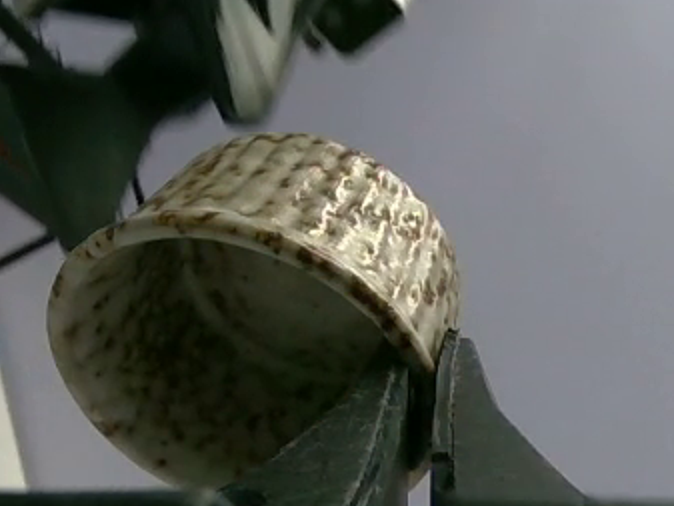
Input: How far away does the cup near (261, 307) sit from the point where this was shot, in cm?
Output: 17.3 centimetres
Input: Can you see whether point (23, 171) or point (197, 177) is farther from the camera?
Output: Point (23, 171)
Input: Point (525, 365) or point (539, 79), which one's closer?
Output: Point (525, 365)
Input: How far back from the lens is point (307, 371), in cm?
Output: 17.6 centimetres
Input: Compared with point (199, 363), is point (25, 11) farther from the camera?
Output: Yes
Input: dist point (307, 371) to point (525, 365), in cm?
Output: 52.7 centimetres
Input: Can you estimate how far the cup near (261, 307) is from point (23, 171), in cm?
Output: 15.2 centimetres
